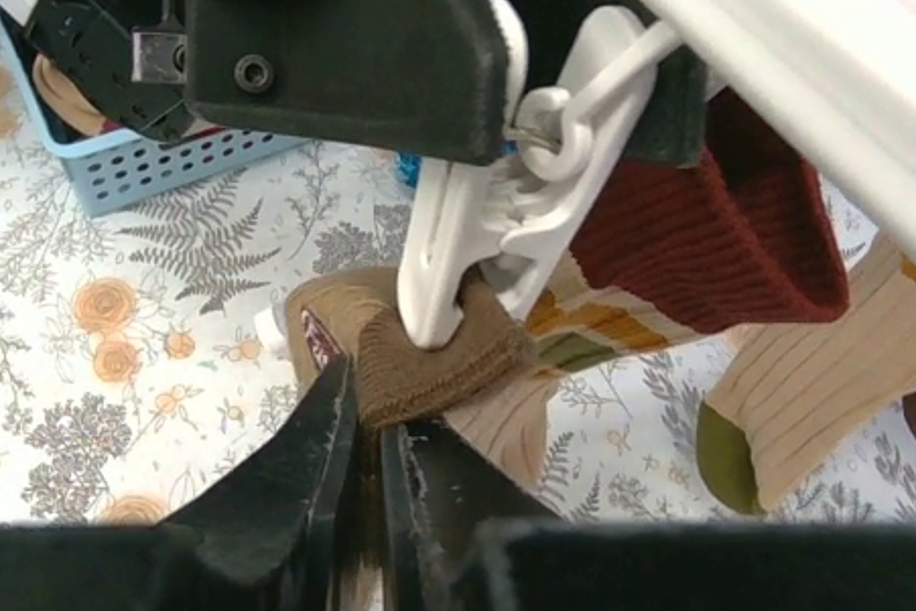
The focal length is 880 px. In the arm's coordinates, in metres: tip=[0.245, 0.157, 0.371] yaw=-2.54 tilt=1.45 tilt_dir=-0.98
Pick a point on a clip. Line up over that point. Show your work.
Clip: pixel (496, 214)
Going straight down, the gripper lands at: (371, 371)
Gap right in the image ≈ 0.013 m
Gap up in the image ≈ 0.002 m
Image right, in the arm's axes = (cos(yaw), sin(yaw)) = (cos(-2.54), sin(-2.54)) = (-0.824, -0.566)
Image up, in the arm's axes = (-sin(yaw), cos(yaw)) = (0.566, -0.824)
Move = gap right × image right + gap up × image up = 0.013 × (-0.824, -0.566) + 0.002 × (0.566, -0.824) = (-0.010, -0.009) m
Target = tip + move = (0.245, 0.157) + (-0.010, -0.009) = (0.235, 0.148) m
Distance to move = √((-0.010)² + (-0.009)²) = 0.013 m
Already lined up (within 0.02 m)? 0.013 < 0.02, so yes
